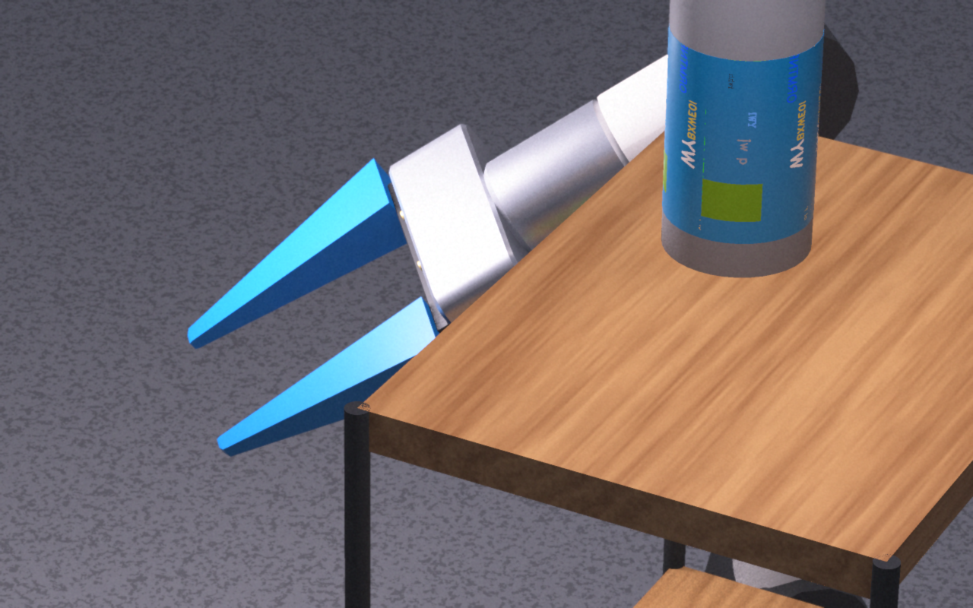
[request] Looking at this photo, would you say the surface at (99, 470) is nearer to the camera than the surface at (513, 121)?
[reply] yes
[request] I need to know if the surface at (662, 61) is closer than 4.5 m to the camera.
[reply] yes
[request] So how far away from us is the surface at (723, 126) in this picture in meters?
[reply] It's 1.65 m away.
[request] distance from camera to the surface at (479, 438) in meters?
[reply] I'd estimate 1.57 m.
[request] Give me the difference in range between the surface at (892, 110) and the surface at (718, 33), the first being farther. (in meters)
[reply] It's 1.22 m deeper.
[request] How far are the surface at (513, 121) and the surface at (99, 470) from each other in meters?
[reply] My estimate is 0.50 m.
